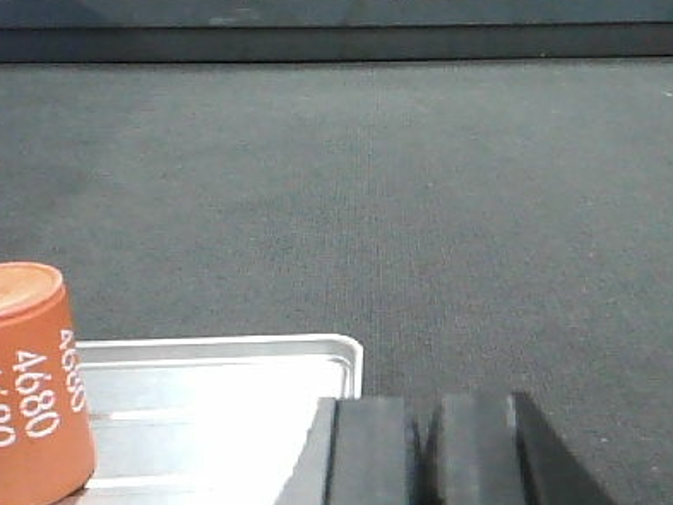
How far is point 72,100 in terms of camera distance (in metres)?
0.873

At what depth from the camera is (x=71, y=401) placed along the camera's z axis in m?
0.321

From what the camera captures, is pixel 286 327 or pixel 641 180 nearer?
pixel 286 327

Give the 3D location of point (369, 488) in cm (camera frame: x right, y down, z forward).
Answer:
(0.4, 2.6, 9.4)

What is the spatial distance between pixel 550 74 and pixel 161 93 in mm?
416

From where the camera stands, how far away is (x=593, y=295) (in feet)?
1.488

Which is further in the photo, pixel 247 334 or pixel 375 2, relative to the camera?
pixel 375 2

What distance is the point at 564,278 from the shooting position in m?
0.475

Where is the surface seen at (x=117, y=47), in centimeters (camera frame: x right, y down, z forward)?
(-25.6, -24.2, 102.0)

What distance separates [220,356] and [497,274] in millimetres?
169

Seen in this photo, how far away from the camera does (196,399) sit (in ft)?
1.246

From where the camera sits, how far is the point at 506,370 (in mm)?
391

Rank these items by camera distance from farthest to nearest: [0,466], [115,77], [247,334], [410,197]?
1. [115,77]
2. [410,197]
3. [247,334]
4. [0,466]

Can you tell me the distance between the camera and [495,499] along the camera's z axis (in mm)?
97

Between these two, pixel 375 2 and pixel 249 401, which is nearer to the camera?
pixel 249 401

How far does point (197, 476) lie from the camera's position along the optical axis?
332mm

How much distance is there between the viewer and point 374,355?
0.410 metres

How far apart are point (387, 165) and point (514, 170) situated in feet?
0.326

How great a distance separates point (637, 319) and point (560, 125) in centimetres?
35.6

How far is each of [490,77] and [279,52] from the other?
0.259m

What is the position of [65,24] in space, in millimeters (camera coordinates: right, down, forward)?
(-312, -266, 1016)

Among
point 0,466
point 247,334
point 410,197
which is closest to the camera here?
point 0,466

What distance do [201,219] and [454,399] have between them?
1.582 feet
